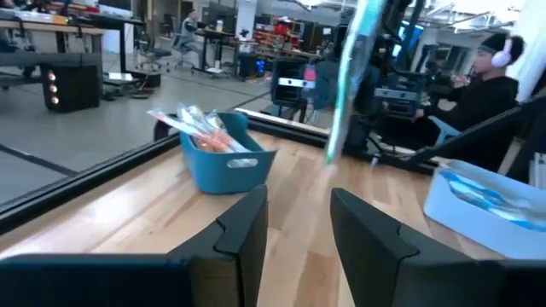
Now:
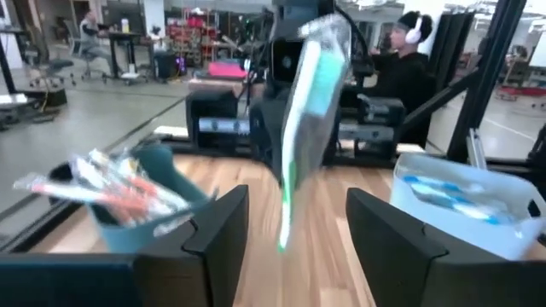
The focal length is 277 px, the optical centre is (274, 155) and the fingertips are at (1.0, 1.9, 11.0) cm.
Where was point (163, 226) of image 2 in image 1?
[236, 159]
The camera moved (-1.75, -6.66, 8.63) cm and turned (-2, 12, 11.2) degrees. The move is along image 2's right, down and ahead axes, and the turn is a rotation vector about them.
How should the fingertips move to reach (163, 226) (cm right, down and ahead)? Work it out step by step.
Match in image 1: (236, 159)
Lens distortion: small
Without the rotation = (236, 159) rotated by (2, -12, -11.2) degrees = (175, 163)
Shift in y = 163 − 226 = -63 px
Pixels from centre = 163 − 155 = 8 px
Depth = (focal length × move down − pixels from centre × move ahead) ÷ shift = (277 × (-6.66) − 8 × 8.63) ÷ (-63) = (-1844.82 − 69.04) ÷ (-63) = -1913.86 ÷ (-63) = 30.4 cm
Right of the camera = (x − centre x) × depth ÷ focal length = (163 − 274) × 30.4 ÷ 277 = -12.2 cm
Down from the camera = (y − centre y) × depth ÷ focal length = (226 − 155) × 30.4 ÷ 277 = 7.8 cm
From the fingertips = (right, down, depth) − fingertips = (-12.2, 7.8, 30.4) − (1.0, 1.9, 11.0) = (-13.2, 5.9, 19.4) cm
Would the fingertips close on that exact spot? no
